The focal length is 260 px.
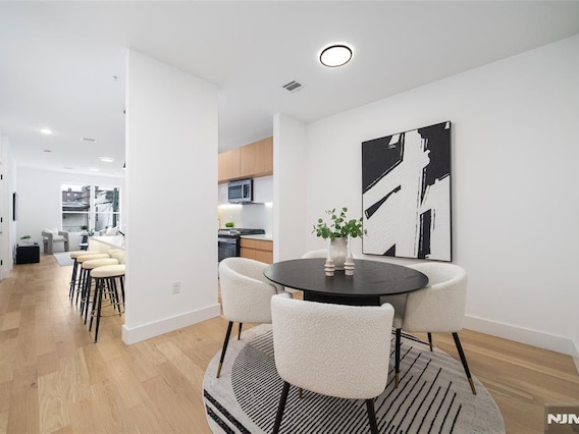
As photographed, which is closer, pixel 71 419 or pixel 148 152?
pixel 71 419

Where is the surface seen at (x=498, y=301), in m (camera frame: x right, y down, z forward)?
(2.03, 0.82, 2.60)

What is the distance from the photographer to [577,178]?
7.32ft

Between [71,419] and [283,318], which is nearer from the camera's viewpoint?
[283,318]

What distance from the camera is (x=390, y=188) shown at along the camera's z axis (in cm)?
327

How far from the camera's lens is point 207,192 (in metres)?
2.94

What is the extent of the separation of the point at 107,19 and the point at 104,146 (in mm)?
4539

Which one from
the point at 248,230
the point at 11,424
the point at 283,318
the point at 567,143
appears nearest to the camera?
the point at 283,318

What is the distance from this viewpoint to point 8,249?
16.4ft

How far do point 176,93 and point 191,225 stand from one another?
1.39 m

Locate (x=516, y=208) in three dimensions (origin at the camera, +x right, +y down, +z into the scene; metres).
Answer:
(2.12, -0.08, 2.51)

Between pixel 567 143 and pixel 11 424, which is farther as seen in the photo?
pixel 567 143

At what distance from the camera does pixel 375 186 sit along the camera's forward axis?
11.2 feet

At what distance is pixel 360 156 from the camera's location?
3649mm

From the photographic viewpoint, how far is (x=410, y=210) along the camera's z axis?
3113 mm

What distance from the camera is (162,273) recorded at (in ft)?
8.47

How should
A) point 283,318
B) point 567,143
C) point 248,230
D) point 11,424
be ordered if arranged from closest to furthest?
point 283,318 → point 11,424 → point 567,143 → point 248,230

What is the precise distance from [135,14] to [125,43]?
16.1 inches

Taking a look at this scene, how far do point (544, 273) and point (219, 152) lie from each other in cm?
572

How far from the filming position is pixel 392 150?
3.26 m

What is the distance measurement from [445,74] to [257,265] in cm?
283

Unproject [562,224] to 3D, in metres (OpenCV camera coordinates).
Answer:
(2.32, 0.07, 2.30)

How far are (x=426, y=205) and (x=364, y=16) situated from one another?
76.9 inches
